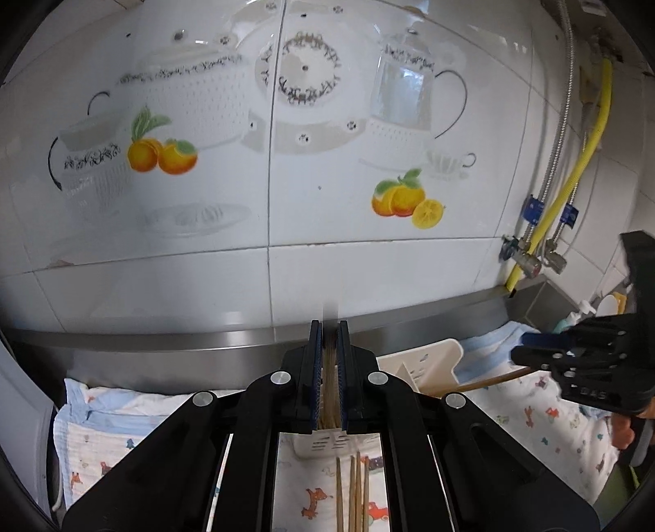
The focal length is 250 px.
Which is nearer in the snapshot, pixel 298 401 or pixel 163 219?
pixel 298 401

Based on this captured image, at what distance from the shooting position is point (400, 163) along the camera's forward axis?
22.6 cm

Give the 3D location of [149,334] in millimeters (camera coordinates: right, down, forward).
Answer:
(-223, 87, 245)

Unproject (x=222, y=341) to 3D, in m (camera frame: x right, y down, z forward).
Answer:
(-0.123, 0.089, 0.262)

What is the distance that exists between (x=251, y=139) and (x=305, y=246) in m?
0.116

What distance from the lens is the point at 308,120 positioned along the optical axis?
0.181 metres

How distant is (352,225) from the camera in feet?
0.823

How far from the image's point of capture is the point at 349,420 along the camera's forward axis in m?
0.064

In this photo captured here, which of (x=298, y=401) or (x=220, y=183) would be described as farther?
(x=220, y=183)

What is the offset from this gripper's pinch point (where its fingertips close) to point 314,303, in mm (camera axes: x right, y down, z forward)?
(-19, 10, 164)

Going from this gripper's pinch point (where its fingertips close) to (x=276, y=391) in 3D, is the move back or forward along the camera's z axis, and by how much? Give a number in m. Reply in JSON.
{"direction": "back", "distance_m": 0.062}

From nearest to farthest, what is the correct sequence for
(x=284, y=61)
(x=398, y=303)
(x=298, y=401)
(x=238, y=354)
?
(x=298, y=401) < (x=284, y=61) < (x=238, y=354) < (x=398, y=303)

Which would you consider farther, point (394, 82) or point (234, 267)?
point (234, 267)

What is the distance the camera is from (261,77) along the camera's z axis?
150 mm

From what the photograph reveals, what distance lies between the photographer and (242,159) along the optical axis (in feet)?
0.602

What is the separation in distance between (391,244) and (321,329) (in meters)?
0.184

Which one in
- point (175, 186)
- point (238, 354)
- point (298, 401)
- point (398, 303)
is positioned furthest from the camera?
point (398, 303)

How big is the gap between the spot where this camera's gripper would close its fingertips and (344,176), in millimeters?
145

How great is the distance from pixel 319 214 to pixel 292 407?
18.8 centimetres

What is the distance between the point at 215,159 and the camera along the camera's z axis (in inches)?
6.94

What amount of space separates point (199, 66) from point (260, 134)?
8.1cm

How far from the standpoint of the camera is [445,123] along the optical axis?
212 millimetres

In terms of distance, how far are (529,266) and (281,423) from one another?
0.412m

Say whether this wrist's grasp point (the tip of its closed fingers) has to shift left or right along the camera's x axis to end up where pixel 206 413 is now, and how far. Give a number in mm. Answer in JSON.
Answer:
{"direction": "left", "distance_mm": 35}

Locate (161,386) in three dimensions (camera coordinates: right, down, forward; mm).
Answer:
(-233, 169, 262)

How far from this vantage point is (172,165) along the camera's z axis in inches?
6.49

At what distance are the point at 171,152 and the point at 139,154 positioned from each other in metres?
0.031
